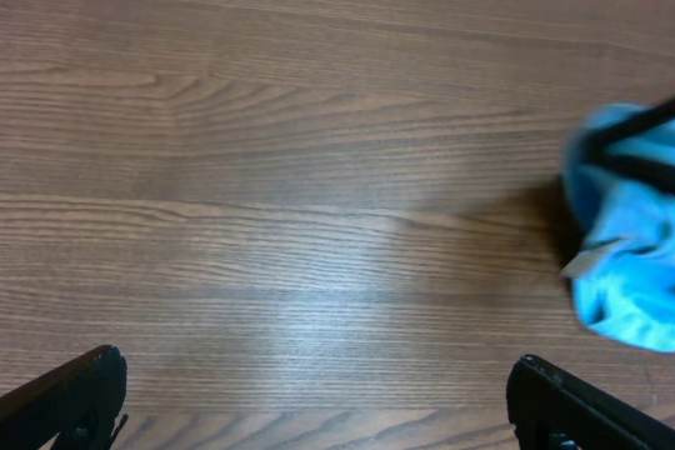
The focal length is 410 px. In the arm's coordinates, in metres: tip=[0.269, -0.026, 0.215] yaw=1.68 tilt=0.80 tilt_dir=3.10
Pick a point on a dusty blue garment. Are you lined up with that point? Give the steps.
Dusty blue garment: pixel (641, 270)
Where the gripper would land if lowered vertically: (271, 366)
Error right in the picture ≈ 0.305 m
Error up in the picture ≈ 0.079 m
Picture right, in the arm's axes = (cos(yaw), sin(yaw)) = (cos(1.68), sin(1.68)) = (-0.109, 0.994)
Picture up, in the arm's axes = (-sin(yaw), cos(yaw)) = (-0.994, -0.109)
Move = error right × picture right + error up × picture up = 0.305 × (-0.109, 0.994) + 0.079 × (-0.994, -0.109) = (-0.112, 0.295) m
New position = tip + move = (0.269, -0.026) + (-0.112, 0.295) = (0.157, 0.269) m
Length of the move = √((-0.112)² + 0.295²) = 0.316 m
Lined up (within 0.02 m)? 0.316 ≥ 0.02, so no
